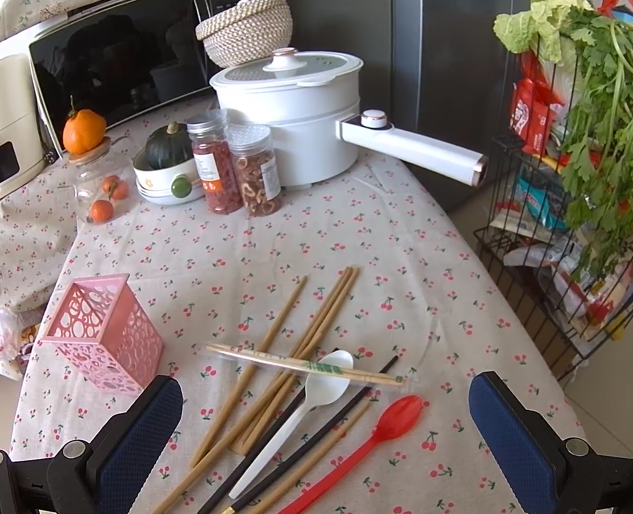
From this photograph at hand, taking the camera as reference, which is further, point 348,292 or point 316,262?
point 316,262

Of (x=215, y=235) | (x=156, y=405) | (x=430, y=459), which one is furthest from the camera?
(x=215, y=235)

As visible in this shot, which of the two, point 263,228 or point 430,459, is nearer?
point 430,459

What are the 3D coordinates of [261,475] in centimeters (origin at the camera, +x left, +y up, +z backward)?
(4.6, -17.6, -22.9)

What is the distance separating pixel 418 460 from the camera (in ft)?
0.74

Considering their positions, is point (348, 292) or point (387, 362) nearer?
point (387, 362)

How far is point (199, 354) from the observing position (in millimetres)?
322

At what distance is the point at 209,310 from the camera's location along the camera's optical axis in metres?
0.37

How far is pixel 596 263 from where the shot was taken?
0.28 meters

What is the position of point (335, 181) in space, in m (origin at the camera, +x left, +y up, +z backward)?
(-0.031, 0.124, -0.541)

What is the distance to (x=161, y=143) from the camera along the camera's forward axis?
48.9 cm

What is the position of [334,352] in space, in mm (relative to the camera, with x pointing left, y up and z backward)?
(-16, -86, -295)

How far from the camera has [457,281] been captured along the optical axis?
1.198 ft

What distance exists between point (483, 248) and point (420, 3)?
475mm

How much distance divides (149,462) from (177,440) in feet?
0.72

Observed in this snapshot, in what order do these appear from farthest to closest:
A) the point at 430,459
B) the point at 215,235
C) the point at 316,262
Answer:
the point at 215,235 > the point at 316,262 > the point at 430,459

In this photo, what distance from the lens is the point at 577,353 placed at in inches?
14.87

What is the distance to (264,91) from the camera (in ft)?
1.33

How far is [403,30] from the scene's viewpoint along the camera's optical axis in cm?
53.1

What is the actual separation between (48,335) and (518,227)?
617 millimetres

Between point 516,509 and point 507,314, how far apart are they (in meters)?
0.21

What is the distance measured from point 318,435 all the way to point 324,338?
10.2cm

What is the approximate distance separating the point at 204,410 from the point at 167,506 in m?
0.10
